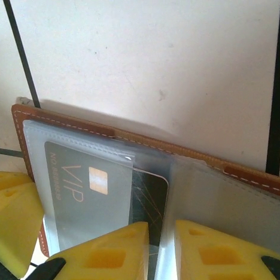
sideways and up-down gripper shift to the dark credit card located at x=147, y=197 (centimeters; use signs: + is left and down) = +0.5, -1.6
